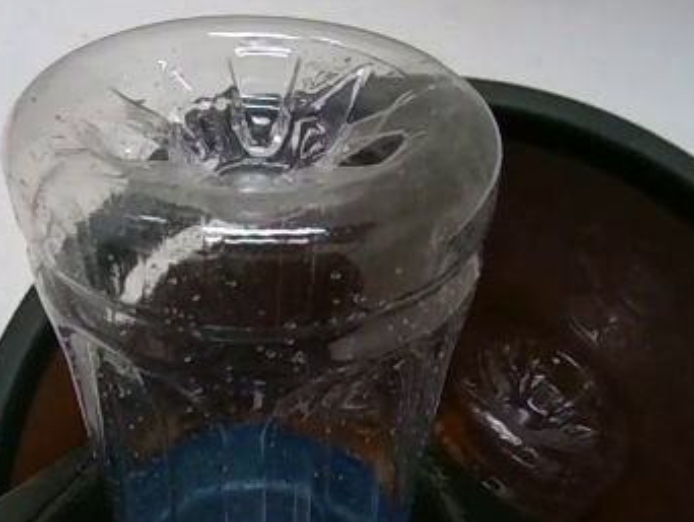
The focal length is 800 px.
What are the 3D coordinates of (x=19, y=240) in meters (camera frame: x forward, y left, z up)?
(0.412, 0.172, 0.011)

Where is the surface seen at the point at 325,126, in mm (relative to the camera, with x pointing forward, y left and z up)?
(164, 5, 26)

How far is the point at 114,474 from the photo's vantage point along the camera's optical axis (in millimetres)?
130

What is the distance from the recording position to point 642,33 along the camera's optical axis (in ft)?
1.66

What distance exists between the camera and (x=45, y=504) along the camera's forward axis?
100mm

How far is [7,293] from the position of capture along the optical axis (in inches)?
15.78

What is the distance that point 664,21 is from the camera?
0.51m

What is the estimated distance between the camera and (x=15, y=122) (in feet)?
1.37

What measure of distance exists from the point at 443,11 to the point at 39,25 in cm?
23.3

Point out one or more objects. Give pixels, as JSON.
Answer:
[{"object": "blue-labelled bottle", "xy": [256, 390]}]

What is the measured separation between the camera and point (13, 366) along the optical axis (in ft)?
0.51

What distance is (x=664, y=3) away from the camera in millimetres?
515
